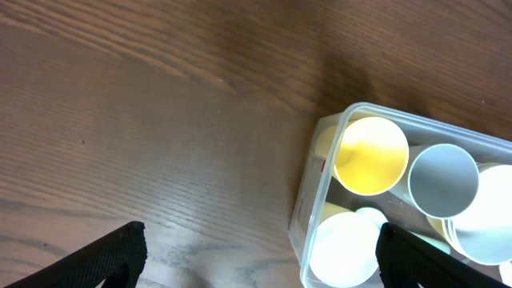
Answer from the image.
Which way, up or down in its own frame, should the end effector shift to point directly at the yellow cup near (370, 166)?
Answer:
down
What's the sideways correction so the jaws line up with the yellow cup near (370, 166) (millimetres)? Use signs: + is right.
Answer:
124
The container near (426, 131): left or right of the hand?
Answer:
right
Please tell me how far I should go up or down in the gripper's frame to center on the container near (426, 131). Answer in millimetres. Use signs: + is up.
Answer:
-29
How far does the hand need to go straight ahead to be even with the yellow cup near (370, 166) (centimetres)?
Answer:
17.5
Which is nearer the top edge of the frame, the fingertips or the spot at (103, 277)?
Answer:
the fingertips
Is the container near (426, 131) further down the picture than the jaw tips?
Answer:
no
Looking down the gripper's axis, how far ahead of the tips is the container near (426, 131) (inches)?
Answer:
6.5
